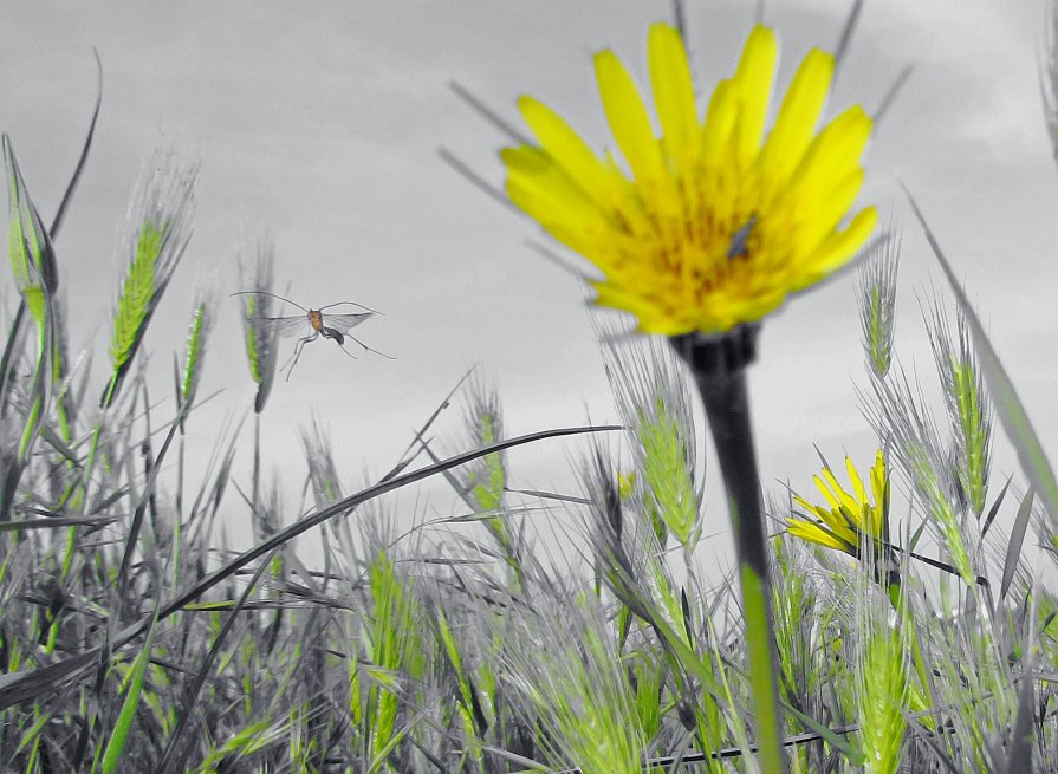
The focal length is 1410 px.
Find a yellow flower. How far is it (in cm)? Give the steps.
Location: (700, 187)
Opposite edges: (508, 194), (859, 183)
Apparent span = √((859 - 508)² + (194 - 183)²) = 351 px
Real span ≈ 4.2 cm
Depth = focal length × real span / apparent span = 1410 × 4.2 / 351 = 16.9 cm
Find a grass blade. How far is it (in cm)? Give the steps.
Location: (1016, 544)
Opposite edges: (1001, 598), (1030, 489)
Apparent span = √((1030 - 1001)² + (598 - 489)²) = 113 px
Real span ≈ 2.1 cm
Depth = focal length × real span / apparent span = 1410 × 2.1 / 113 = 26.2 cm
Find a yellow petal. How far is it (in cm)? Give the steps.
Location: (798, 117)
Opposite edges: (771, 183), (824, 52)
Apparent span = √((824 - 771)² + (183 - 52)²) = 141 px
Real span ≈ 1.7 cm
Depth = focal length × real span / apparent span = 1410 × 1.7 / 141 = 17.0 cm
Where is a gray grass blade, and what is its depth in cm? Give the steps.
Location: (83, 153)
Opposite edges: (54, 238), (97, 51)
Apparent span = √((97 - 54)² + (238 - 51)²) = 192 px
Real span ≈ 3.5 cm
Depth = focal length × real span / apparent span = 1410 × 3.5 / 192 = 25.7 cm
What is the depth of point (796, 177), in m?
0.170
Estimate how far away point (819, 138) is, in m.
0.170
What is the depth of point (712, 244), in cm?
16.8
